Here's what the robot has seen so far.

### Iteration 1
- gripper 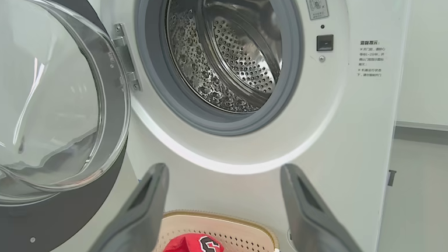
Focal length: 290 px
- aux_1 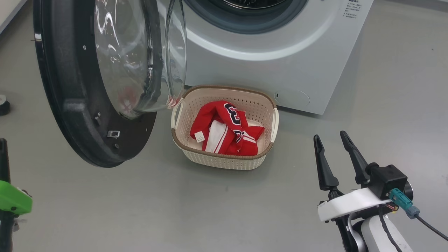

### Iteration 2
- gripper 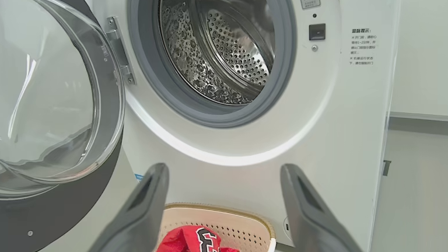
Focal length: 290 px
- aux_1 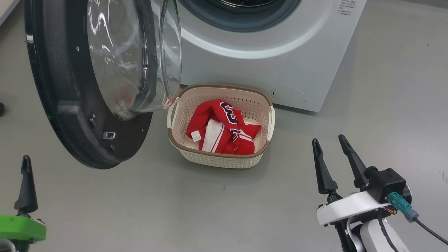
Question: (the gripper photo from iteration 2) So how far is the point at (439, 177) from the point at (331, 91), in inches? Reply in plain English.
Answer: My estimate is 24.1 inches.

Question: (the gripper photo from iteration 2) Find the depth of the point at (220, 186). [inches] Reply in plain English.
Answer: Depth: 25.1 inches.

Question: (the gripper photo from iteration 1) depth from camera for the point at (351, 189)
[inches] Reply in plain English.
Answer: It's roughly 18.9 inches from the lens.

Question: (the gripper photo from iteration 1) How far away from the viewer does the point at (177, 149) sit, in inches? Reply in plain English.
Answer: I'd estimate 25.4 inches.

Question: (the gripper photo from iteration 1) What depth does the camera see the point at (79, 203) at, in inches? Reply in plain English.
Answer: I'd say 18.2 inches.

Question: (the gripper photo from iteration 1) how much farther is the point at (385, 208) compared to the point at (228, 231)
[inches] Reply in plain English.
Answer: Looks like 6.2 inches.

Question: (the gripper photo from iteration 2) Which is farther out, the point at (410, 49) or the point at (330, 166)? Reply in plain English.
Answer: Probably the point at (410, 49).

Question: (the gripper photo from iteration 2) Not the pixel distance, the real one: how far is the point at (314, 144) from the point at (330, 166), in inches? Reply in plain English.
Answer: They're about 1.9 inches apart.

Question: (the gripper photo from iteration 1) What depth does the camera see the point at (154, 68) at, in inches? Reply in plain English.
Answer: 22.5 inches or so.

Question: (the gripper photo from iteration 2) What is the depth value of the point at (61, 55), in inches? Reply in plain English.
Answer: Looks like 19.6 inches.

